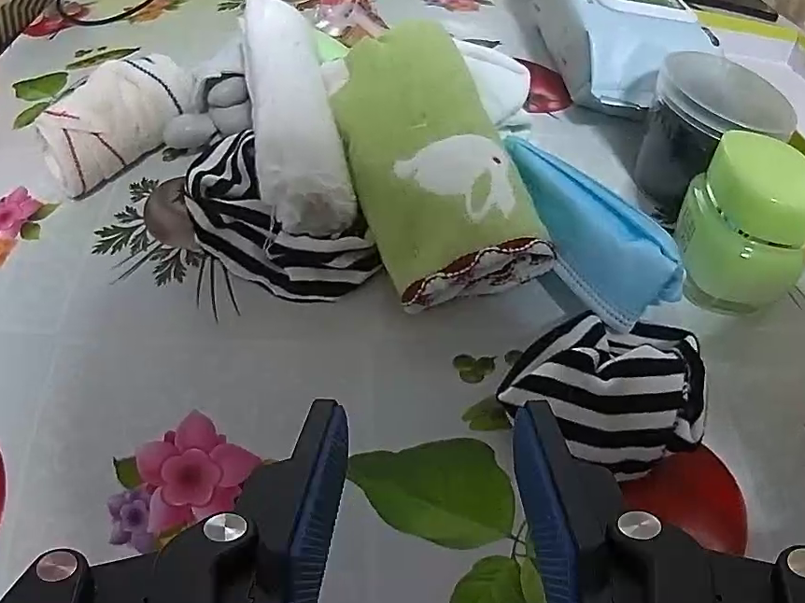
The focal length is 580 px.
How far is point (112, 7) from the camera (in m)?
0.40
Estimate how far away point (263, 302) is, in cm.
20.6
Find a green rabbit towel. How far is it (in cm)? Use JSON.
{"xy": [446, 203], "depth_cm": 19.1}
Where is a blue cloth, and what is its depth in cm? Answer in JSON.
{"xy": [613, 254], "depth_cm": 18.3}
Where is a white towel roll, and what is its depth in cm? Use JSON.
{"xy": [109, 123], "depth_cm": 22.6}
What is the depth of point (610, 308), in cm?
18.9
